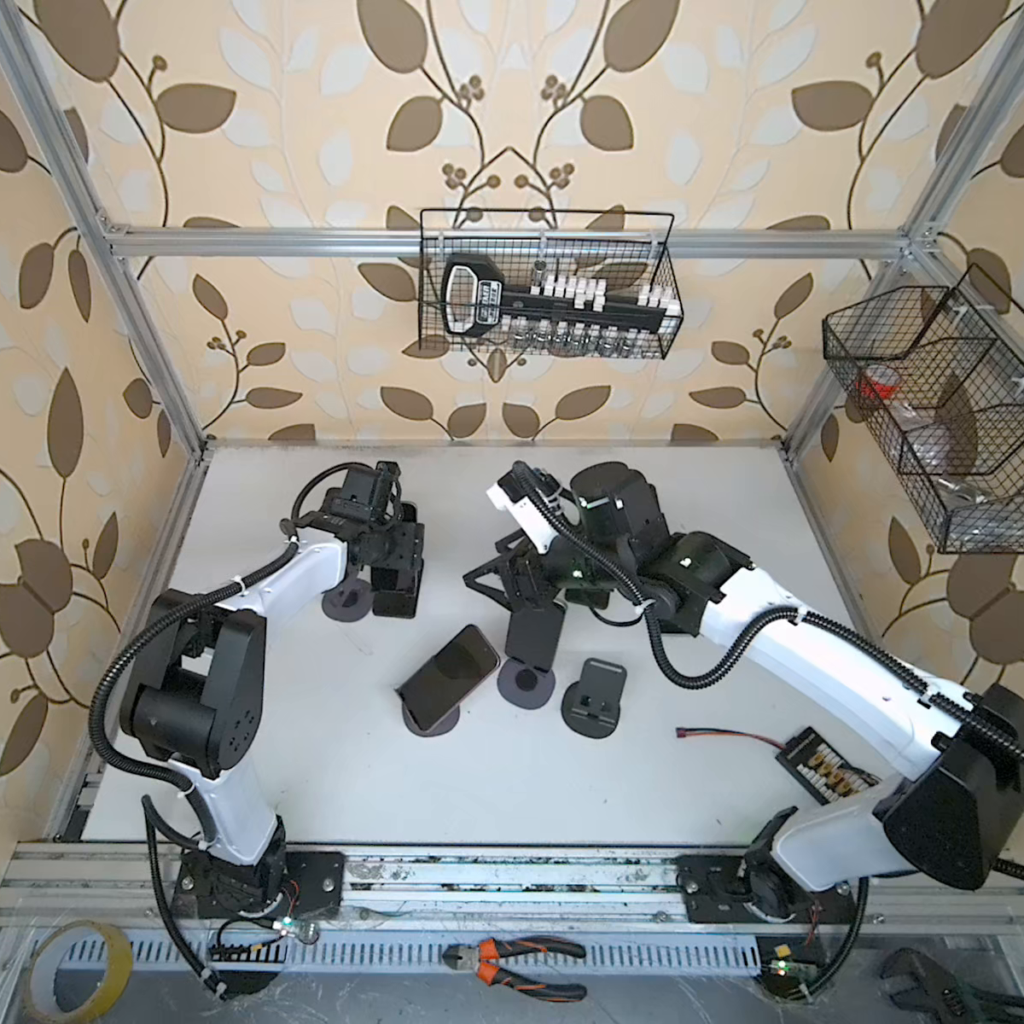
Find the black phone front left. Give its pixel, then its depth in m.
(432, 691), 0.852 m
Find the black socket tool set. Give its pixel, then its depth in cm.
(577, 311), 83.9 cm
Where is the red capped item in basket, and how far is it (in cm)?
(881, 381), 89.4 cm
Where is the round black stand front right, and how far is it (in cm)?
(591, 704), 84.3 cm
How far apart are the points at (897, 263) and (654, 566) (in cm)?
74.3
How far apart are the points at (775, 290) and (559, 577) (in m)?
0.69
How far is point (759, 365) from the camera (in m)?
1.12
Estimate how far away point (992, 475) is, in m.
0.76
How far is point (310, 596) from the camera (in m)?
0.63
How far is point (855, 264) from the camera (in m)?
0.98
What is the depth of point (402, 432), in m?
1.24
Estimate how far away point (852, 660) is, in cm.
47.2
